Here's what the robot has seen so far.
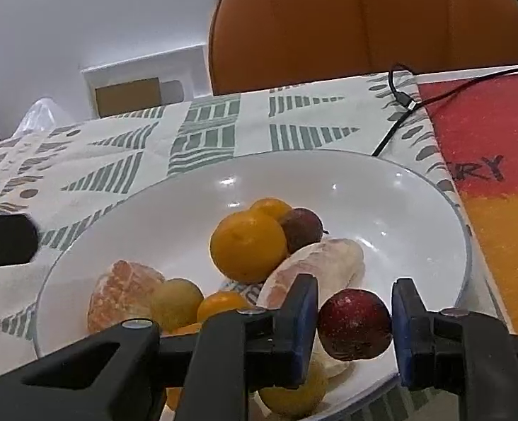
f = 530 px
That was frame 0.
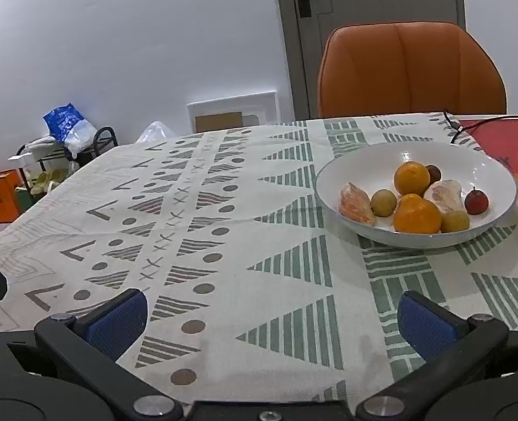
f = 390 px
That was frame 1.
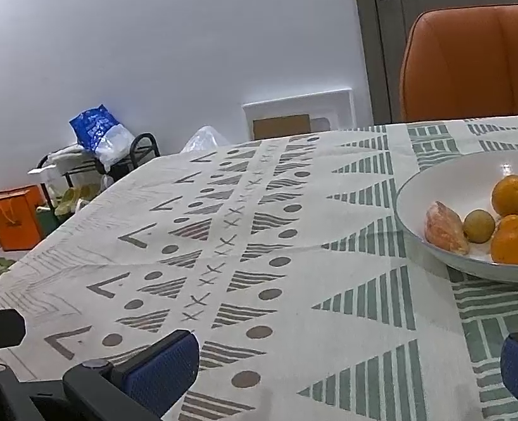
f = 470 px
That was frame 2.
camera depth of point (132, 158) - 1.993 meters
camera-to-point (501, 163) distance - 0.408 meters
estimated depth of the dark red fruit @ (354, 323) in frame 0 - 0.118 meters
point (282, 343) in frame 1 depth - 0.262 meters
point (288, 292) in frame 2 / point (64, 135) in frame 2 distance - 2.236 meters
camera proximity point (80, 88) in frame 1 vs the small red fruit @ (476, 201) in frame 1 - The small red fruit @ (476, 201) in frame 1
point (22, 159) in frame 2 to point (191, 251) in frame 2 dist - 2.377 meters
